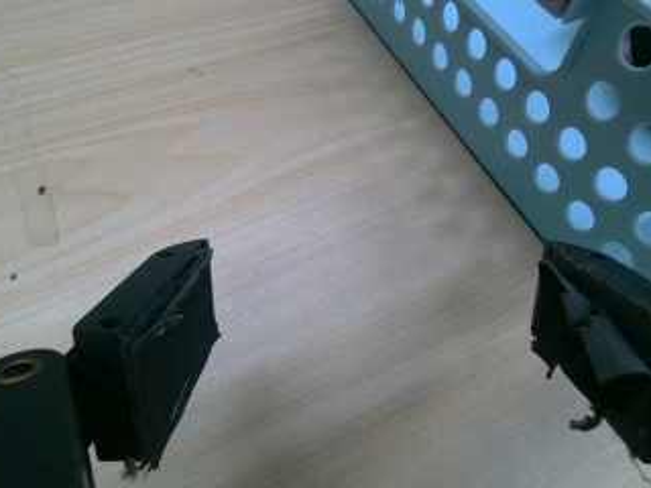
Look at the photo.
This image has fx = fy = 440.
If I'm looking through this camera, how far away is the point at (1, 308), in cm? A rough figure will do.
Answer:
Somewhere near 13 cm.
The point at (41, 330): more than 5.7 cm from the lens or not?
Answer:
yes
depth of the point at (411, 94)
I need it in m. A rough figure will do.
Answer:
Maybe 0.19 m.
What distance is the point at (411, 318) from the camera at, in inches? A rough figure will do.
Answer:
That's 5 in.
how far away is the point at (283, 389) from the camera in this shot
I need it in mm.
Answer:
Around 125 mm.
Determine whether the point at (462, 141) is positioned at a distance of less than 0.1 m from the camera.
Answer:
no
